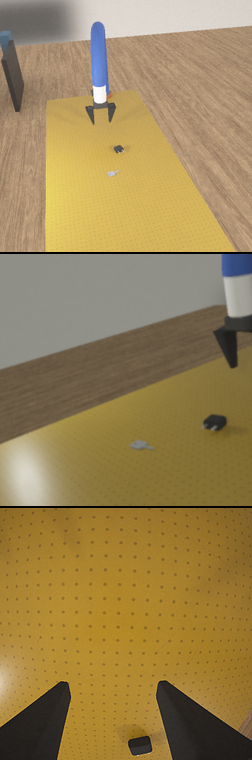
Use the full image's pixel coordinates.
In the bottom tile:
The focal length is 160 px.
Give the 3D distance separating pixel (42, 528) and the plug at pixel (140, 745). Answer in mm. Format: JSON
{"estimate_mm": 305}
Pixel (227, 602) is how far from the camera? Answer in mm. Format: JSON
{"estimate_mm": 164}
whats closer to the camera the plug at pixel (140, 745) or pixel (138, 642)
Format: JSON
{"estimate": "pixel (138, 642)"}
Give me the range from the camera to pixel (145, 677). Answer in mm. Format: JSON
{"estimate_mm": 181}
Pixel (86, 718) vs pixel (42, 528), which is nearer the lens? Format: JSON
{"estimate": "pixel (42, 528)"}
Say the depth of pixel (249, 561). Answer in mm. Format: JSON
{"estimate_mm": 151}
